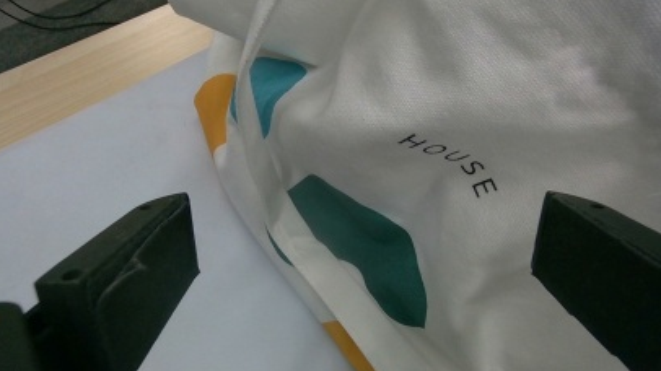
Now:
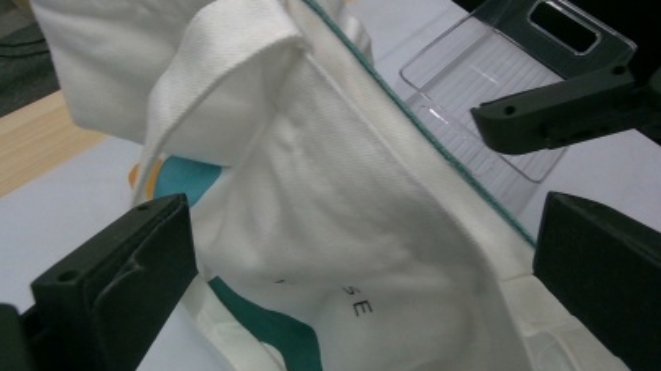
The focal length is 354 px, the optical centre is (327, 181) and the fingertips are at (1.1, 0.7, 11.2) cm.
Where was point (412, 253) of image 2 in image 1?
[595, 72]
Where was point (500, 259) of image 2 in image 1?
out of view
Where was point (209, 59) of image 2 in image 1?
out of view
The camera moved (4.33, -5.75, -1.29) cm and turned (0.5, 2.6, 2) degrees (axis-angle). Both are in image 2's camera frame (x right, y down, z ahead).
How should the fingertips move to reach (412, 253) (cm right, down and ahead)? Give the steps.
Same point in image 1: (595, 72)
Lens distortion: small
Without the rotation = (595, 72) rotated by (-0.5, -2.6, -2) degrees = (566, 70)
Parallax in y = 70 - 253 = -183 px
Pixels from centre = 70 - 181 = -111 px
Depth = (focal length * move down - pixels from centre * move ahead) / parallax = (354 * (-5.75) - (-111) * (-1.29)) / (-183) = (-2035.5 - 143.19) / (-183) = -2178.69 / (-183) = 11.9 cm
Right of the camera = (x - centre x) * depth / focal length = (412 - 327) * 11.9 / 354 = 2.9 cm
Down from the camera = (y - centre y) * depth / focal length = (253 - 181) * 11.9 / 354 = 2.4 cm
From the fingertips = (right, down, depth) - fingertips = (2.9, 2.4, 11.9) - (1.1, 0.7, 11.2) = (1.8, 1.7, 0.7) cm
Between the fingers? no
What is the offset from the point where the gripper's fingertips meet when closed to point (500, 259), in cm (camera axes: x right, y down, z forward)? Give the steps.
Same point in image 1: out of view, so can't triangulate
Depth by eye ~ 11.3 cm
Right of the camera = (x - centre x) * depth / focal length = (500 - 327) * 11.3 / 354 = 5.5 cm
Down from the camera = (y - centre y) * depth / focal length = (259 - 181) * 11.3 / 354 = 2.5 cm
From the fingertips = (right, down, depth) - fingertips = (5.5, 2.5, 11.3) - (1.1, 0.7, 11.2) = (4.4, 1.8, 0.1) cm
Between the fingers? maybe
